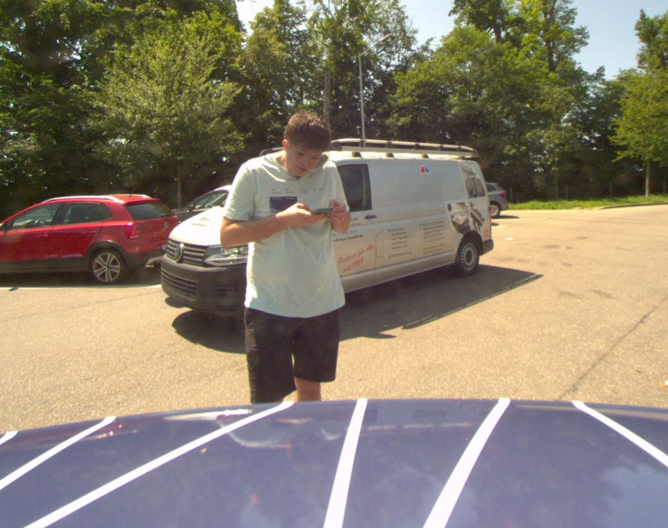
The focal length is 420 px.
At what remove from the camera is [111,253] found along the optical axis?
7.07m

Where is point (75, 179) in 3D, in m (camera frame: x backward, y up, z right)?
(-21.35, 4.26, -12.62)

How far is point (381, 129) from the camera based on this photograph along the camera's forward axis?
90.5 ft

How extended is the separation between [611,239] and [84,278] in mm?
12169

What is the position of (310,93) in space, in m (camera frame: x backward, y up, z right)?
(-27.21, 11.54, -1.47)

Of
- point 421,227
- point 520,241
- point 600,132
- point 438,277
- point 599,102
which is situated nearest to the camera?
point 421,227

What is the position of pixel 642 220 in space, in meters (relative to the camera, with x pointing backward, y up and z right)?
(-14.88, 1.59, 11.63)

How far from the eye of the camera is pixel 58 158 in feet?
65.7

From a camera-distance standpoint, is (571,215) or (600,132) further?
(600,132)

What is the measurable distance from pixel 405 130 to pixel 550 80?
41.4 ft

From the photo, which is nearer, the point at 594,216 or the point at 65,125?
the point at 594,216

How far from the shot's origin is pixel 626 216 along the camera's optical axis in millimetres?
16378

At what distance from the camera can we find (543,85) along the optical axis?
96.7 feet

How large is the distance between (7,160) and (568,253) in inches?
1039

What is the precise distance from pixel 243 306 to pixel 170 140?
15.7 metres

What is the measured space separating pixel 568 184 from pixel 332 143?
773 inches

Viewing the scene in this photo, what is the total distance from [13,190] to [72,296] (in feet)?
55.8

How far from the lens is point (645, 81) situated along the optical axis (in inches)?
927

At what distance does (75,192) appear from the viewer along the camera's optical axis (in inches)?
817

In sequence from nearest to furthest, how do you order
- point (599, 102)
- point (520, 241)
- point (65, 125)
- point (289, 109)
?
point (520, 241), point (65, 125), point (289, 109), point (599, 102)

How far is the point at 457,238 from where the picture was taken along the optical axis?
6.38 metres

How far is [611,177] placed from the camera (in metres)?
32.3
